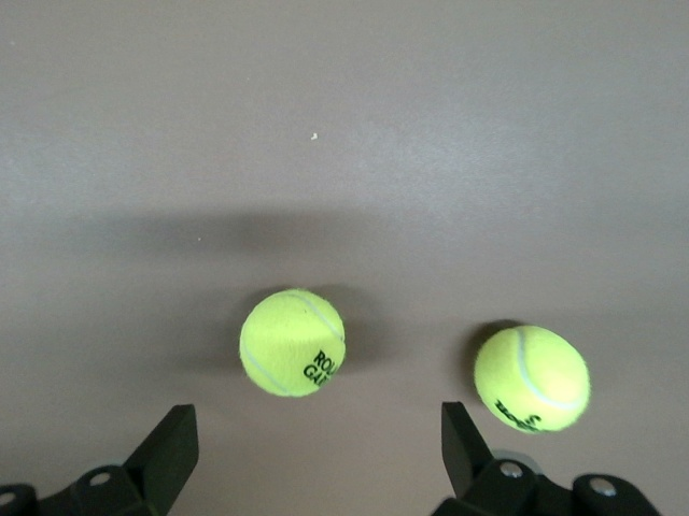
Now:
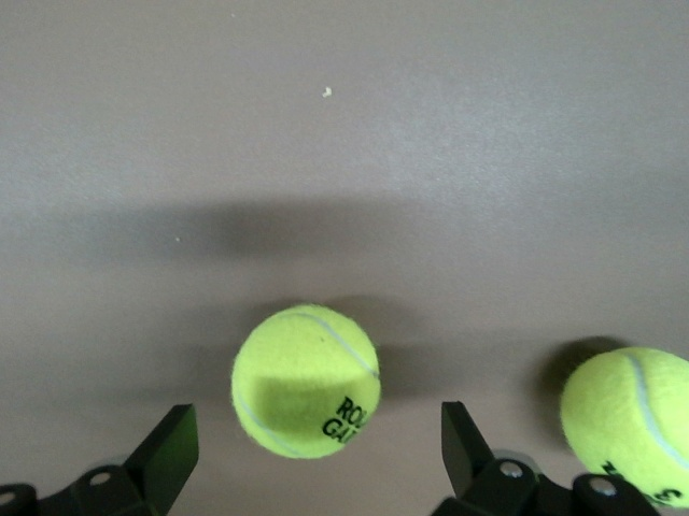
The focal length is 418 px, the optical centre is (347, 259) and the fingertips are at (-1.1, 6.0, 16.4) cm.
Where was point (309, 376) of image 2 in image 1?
[295, 335]
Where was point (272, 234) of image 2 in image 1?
[270, 237]
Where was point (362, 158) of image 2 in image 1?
[338, 184]
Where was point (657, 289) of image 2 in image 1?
[545, 286]
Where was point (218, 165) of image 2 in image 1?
[231, 185]
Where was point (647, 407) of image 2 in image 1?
[522, 362]
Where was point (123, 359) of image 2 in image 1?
[152, 330]
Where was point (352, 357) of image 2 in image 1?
[326, 324]
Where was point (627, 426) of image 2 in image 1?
[509, 374]
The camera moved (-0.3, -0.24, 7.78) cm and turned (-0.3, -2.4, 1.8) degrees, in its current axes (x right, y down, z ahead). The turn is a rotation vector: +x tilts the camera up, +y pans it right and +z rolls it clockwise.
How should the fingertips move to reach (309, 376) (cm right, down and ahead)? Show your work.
Match in image 1: (295, 335)
Lens distortion: small
With the camera's turn undone = (295, 335) rotated by (0.3, 2.4, -1.8) degrees = (315, 334)
Shift in y = 334 - 376 = -42 px
Pixels from centre = 334 - 259 = 75 px
Depth = (focal length × move down - pixels from centre × move ahead) / shift = (418 × (-0.24) - 75 × 7.78) / (-42) = (-100.32 - 583.5) / (-42) = -683.82 / (-42) = 16.3 cm
Right of the camera = (x - centre x) × depth / focal length = (309 - 347) × 16.3 / 418 = -1.5 cm
Down from the camera = (y - centre y) × depth / focal length = (376 - 259) × 16.3 / 418 = 4.6 cm
Offset = (right, down, depth) - fingertips = (-1.5, 4.6, 16.3) - (-1.1, 6.0, 16.4) = (-0.4, -1.4, -0.1) cm
Would closing now pinch that exact spot? maybe
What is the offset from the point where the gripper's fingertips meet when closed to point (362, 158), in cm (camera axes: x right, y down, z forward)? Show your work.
Match in image 1: (338, 184)
Lens distortion: small
With the camera's turn undone = (338, 184) rotated by (0.3, 2.4, -1.8) degrees = (353, 182)
Shift in y = 182 - 158 = 24 px
Pixels from centre = 182 - 259 = -77 px
Depth = (focal length × move down - pixels from centre × move ahead) / shift = (418 × (-0.24) - (-77) × 7.78) / 24 = (-100.32 - (-599.06)) / 24 = 498.74 / 24 = 20.8 cm
Right of the camera = (x - centre x) × depth / focal length = (362 - 347) × 20.8 / 418 = 0.7 cm
Down from the camera = (y - centre y) × depth / focal length = (158 - 259) × 20.8 / 418 = -5.0 cm
Offset = (right, down, depth) - fingertips = (0.7, -5.0, 20.8) - (-1.1, 6.0, 16.4) = (1.8, -11.0, 4.4) cm
Would closing now pinch that exact spot? no
